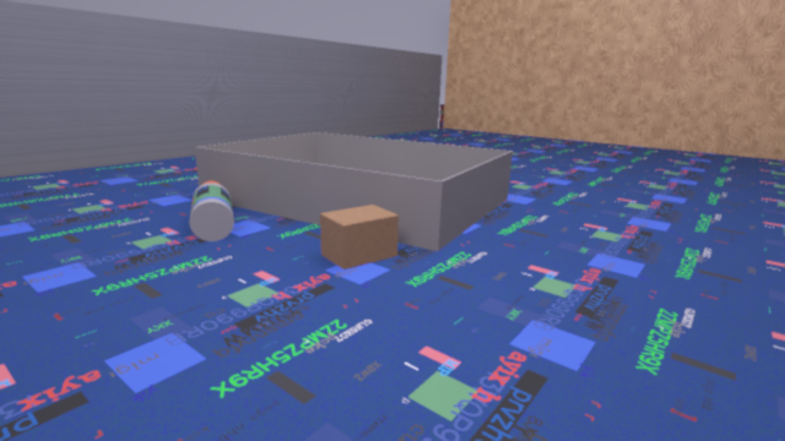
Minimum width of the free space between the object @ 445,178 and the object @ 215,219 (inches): 0.4
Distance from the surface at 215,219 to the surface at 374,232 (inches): 6.8
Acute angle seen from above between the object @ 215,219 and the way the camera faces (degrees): 22
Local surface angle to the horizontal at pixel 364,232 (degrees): 90
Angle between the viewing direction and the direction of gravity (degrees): 73
